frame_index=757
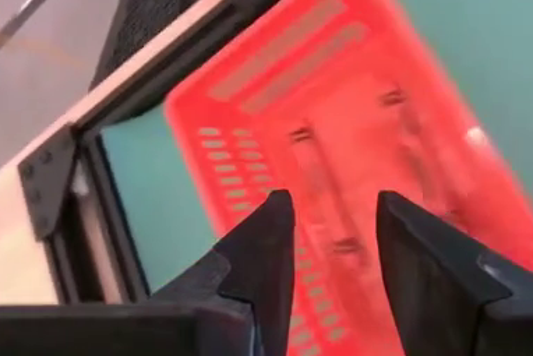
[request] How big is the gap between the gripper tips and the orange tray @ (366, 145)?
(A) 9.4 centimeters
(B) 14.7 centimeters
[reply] (B) 14.7 centimeters
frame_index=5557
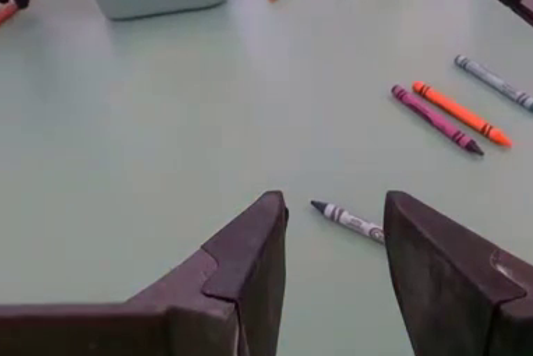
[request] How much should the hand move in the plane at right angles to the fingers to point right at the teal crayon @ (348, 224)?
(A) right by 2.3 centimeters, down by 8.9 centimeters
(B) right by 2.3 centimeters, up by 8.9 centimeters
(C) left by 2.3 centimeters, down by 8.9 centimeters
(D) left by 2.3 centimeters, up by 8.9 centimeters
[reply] (A) right by 2.3 centimeters, down by 8.9 centimeters
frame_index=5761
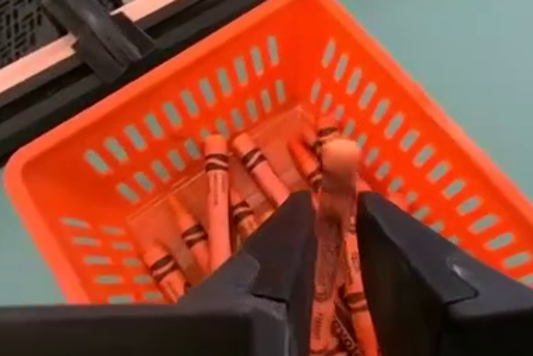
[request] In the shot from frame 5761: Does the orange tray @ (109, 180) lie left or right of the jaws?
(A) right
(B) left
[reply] (B) left
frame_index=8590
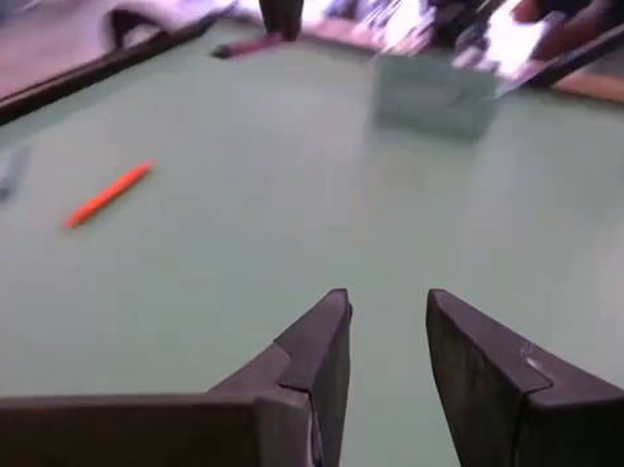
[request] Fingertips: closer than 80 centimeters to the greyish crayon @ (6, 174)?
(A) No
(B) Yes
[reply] (B) Yes
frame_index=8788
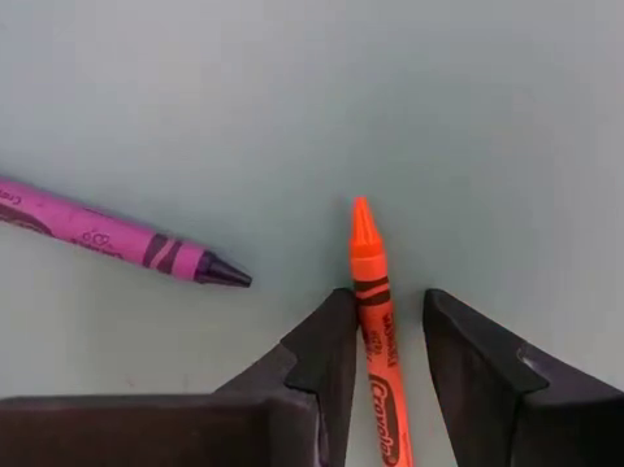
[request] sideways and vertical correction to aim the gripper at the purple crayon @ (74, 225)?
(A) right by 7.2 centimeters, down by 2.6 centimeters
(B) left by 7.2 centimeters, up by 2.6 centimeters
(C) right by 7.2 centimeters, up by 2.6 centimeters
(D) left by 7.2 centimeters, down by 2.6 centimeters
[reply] (B) left by 7.2 centimeters, up by 2.6 centimeters
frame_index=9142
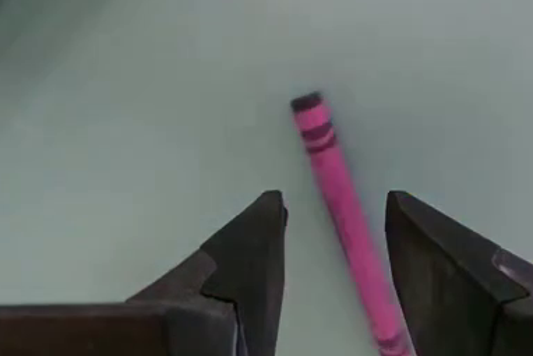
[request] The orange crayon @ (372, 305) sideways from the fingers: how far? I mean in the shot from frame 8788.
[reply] left by 0.5 centimeters
